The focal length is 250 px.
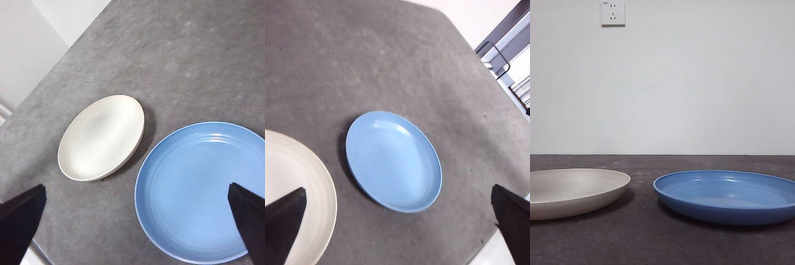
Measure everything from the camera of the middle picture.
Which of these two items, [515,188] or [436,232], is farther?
[515,188]

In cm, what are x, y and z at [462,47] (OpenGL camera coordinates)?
(26.0, 34.2, -100.4)

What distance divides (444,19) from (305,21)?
2.277 feet

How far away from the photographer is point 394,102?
569 millimetres

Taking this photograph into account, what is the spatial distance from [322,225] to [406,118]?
30.3 centimetres

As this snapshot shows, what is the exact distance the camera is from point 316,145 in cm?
39.9

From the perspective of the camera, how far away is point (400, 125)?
20.11 inches

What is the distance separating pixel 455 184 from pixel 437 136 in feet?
0.39

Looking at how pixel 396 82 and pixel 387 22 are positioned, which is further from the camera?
pixel 387 22

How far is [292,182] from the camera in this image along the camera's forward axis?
13.67 inches

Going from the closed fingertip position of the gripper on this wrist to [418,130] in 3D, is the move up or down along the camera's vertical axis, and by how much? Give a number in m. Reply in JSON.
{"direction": "up", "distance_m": 0.034}

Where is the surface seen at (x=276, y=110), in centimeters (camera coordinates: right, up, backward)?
(-18.8, 3.5, -39.5)

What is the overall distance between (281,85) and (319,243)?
262mm

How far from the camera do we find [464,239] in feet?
1.51

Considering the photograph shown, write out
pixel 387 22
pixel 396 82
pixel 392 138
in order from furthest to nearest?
1. pixel 387 22
2. pixel 396 82
3. pixel 392 138

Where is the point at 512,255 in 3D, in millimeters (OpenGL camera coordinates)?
(48, -51, -104)

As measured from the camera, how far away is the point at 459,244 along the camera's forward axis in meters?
0.45

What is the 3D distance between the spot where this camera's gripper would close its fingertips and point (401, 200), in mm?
309

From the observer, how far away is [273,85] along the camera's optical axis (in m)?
0.42

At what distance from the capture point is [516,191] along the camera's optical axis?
2.116 feet

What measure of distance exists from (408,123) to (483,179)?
23.8 cm

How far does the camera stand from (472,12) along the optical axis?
1.29 meters

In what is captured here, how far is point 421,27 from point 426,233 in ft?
2.33

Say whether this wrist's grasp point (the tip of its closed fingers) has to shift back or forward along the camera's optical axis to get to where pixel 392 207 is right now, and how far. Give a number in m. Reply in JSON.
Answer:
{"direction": "forward", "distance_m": 0.268}

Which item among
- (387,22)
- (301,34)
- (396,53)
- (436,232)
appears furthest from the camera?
(387,22)

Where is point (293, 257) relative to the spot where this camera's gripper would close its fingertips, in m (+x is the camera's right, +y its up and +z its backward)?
(-0.124, -0.116, -0.173)

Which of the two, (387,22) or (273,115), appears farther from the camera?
(387,22)
